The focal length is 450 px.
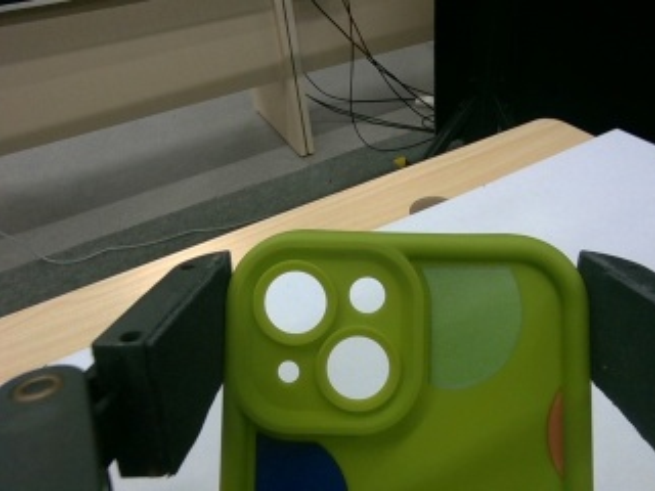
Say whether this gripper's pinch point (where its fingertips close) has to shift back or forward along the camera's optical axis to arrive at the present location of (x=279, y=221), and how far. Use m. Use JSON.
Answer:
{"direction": "forward", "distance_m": 0.356}

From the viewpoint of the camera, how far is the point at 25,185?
189.5cm

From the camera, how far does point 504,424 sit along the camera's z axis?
0.078m

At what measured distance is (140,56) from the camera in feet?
4.515

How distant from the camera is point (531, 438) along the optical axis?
7.8 cm

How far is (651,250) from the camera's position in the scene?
342 mm

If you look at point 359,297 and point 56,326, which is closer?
point 359,297

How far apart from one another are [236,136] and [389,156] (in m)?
0.715

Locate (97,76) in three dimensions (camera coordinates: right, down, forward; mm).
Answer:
(-675, -499, 1366)

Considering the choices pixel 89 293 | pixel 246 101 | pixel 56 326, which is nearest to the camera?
pixel 56 326

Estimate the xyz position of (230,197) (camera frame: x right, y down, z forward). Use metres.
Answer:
(-0.349, -0.175, 1.651)

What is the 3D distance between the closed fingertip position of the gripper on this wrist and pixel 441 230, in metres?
0.300

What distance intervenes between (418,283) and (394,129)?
6.116 ft

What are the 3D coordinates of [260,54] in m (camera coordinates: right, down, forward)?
(-0.220, -0.643, 1.511)

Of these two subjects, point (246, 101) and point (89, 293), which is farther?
point (246, 101)

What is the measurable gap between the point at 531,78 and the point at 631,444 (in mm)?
1218

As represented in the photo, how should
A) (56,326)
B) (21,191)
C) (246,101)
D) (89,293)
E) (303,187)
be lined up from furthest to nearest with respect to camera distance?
(246,101), (21,191), (303,187), (89,293), (56,326)

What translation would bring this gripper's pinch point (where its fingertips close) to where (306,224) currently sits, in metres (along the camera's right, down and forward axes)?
(-0.040, -0.030, 0.345)

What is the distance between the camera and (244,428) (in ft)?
0.269

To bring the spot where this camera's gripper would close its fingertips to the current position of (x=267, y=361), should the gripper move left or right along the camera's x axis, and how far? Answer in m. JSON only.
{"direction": "left", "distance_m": 0.030}

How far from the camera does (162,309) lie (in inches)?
2.76

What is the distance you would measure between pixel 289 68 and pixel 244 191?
46.4 centimetres

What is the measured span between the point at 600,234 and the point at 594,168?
0.326ft

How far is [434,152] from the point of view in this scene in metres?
1.432

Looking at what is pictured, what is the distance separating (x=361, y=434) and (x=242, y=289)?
0.034 m

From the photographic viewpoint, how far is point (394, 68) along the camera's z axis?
7.606 ft

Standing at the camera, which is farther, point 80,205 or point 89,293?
point 80,205
